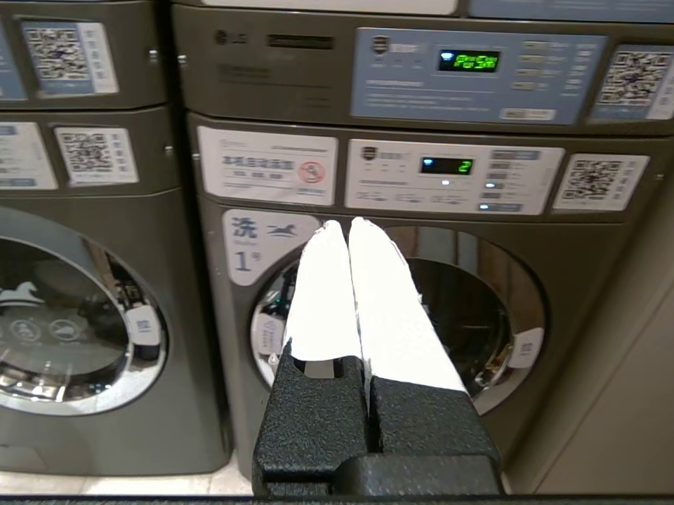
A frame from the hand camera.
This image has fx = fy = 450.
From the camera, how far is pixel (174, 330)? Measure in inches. 34.4 inches
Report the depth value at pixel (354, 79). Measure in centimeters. 55.8 centimeters
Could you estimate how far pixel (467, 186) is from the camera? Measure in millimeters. 645 millimeters
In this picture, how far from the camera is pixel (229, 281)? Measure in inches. 30.4 inches
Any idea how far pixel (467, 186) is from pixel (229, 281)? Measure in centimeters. 41.0 centimeters
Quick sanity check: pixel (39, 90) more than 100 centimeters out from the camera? nope
